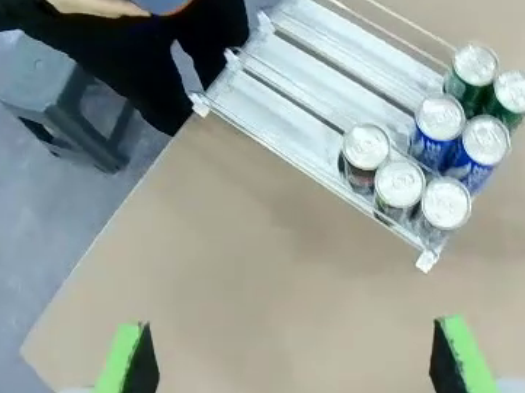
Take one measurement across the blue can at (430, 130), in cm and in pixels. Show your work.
Real size ≈ 4.7 cm
Edges: (415, 126), (458, 138)
Size in the image = √((458 - 415)² + (138 - 126)²) = 45 px
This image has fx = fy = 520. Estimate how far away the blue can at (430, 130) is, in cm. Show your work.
Distance from the camera = focal length · real size / size in the image = 520 · 4.7 / 45 = 54.3 cm
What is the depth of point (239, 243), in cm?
65.6
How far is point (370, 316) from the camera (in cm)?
61.3
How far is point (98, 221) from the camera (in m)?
1.633
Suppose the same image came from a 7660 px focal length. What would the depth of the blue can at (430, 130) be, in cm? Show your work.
Distance from the camera = focal length · real size / size in the image = 7660 · 4.7 / 45 = 800.0 cm
